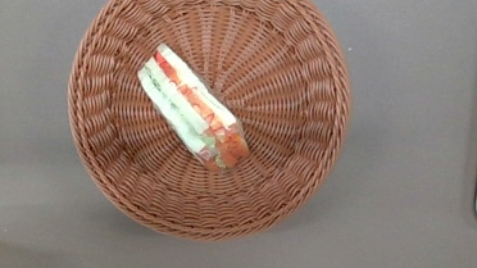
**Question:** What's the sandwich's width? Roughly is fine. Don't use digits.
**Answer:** Five centimetres.

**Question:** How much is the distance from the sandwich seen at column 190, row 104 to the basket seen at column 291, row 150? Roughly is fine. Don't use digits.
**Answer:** Fifteen centimetres.

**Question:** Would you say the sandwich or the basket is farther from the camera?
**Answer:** The basket.

